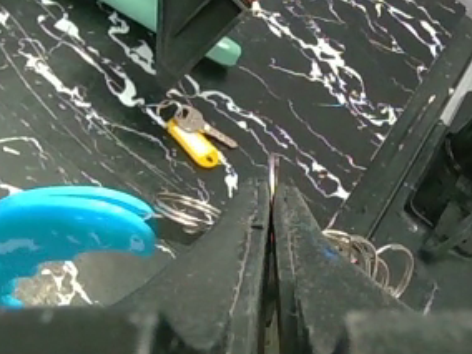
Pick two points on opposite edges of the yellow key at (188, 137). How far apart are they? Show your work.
True size ≈ 4.9 cm
Endpoints: (170, 120), (216, 165)
Size in the image = √((216 − 170)² + (165 − 120)²) = 64 px
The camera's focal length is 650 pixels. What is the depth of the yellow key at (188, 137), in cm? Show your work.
Depth = focal length × true size ÷ size in the image = 650 × 4.9 ÷ 64 = 49.8 cm
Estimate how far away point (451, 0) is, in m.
0.788
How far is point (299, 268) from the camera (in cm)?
9.2
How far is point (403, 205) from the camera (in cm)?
55.1
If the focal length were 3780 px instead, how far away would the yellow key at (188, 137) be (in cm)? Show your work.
Depth = focal length × true size ÷ size in the image = 3780 × 4.9 ÷ 64 = 289.4 cm
